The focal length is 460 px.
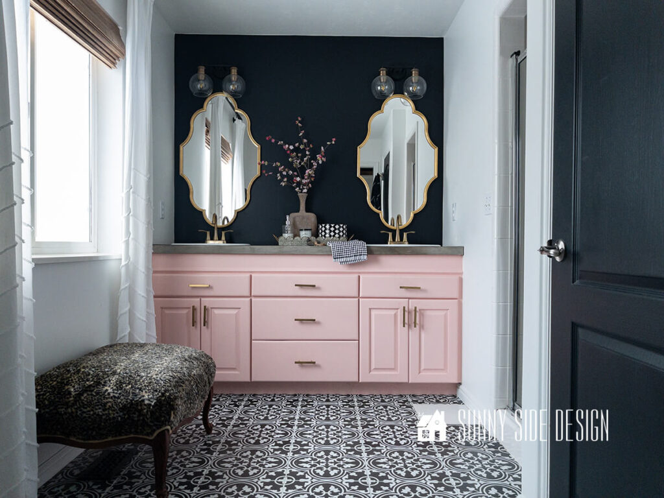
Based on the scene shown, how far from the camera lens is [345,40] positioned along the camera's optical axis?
347 centimetres

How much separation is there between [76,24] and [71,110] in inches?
15.2

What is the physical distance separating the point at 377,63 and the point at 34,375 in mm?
2996

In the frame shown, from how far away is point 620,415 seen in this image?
3.50 feet

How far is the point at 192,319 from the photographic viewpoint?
9.37 feet

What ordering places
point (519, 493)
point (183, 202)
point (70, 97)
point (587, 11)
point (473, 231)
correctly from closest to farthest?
point (587, 11)
point (519, 493)
point (70, 97)
point (473, 231)
point (183, 202)

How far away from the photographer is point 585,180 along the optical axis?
47.6 inches

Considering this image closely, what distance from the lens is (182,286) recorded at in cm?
287

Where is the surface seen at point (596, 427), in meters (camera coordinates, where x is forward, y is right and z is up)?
(1.15, 0.66, -0.45)

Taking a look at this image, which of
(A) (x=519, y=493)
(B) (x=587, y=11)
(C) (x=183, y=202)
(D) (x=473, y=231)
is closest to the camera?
(B) (x=587, y=11)

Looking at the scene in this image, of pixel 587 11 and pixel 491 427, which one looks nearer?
pixel 587 11

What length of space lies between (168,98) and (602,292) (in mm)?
3111

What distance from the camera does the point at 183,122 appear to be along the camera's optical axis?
348 centimetres

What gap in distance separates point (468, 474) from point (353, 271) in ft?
4.40

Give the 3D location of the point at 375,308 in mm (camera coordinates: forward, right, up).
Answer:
(2889, 271, -376)

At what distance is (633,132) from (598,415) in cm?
69

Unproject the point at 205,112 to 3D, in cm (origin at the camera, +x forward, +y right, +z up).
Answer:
(347, -96, 103)

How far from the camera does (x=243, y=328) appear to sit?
9.41 feet

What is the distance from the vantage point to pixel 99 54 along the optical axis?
88.0 inches

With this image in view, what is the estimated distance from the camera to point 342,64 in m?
3.49

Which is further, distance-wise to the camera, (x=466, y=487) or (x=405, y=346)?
(x=405, y=346)

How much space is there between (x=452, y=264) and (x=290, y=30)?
6.74 ft

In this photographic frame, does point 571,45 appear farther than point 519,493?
No
